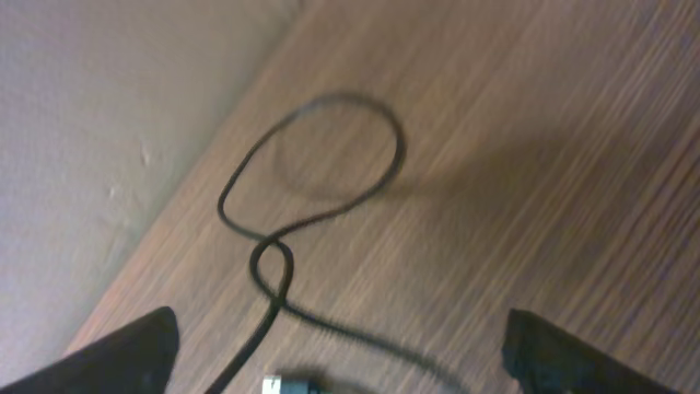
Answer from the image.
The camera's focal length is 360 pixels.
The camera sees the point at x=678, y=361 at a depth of 107 mm.
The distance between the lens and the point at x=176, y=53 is 262 mm.
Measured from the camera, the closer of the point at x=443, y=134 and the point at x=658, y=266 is the point at x=658, y=266.
